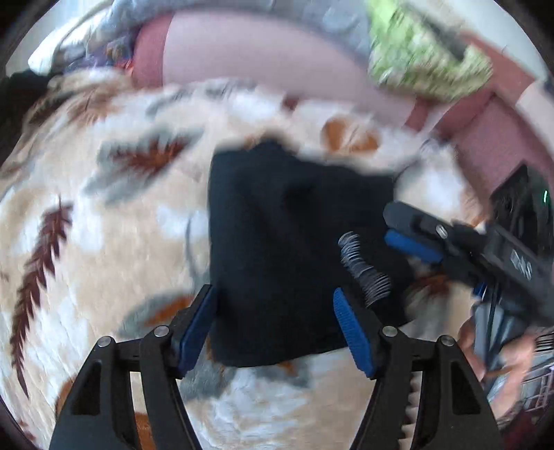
> Can you measure the spot at pixel (157, 251) to the spot at pixel (294, 94)? [cm] A rough figure will do.
Around 41 cm, point to point.
> Is the spot at pixel (362, 226) set back farther from the camera than the spot at pixel (294, 94)? True or false?
false
> Say whether the spot at pixel (241, 352) is located less than 20 cm from the camera that shot this. True or false?
true
> Compute the norm of the vector from the spot at pixel (241, 352) to the spot at pixel (110, 171). [cm] A rough figure will do.
23 cm or so.
> In this picture, how far from the camera is the spot at pixel (165, 149)? [cm] A rough figure will do.
Around 22 cm.
> How far into the scene is the spot at pixel (334, 375), counting from the camera? [cm] A rough figure will do.
14 cm or so.
